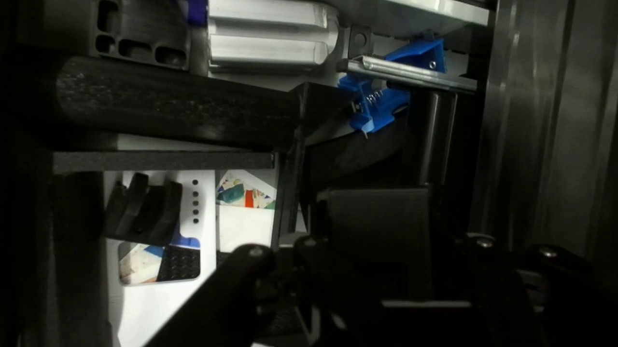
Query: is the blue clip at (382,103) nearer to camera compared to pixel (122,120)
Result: no
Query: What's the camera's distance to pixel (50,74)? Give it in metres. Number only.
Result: 0.178
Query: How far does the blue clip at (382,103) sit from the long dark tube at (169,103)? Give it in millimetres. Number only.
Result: 143
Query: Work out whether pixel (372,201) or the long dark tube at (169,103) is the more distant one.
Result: long dark tube at (169,103)
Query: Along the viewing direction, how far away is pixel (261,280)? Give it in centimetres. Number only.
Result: 10.8
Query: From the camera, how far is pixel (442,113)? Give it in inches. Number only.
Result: 9.5
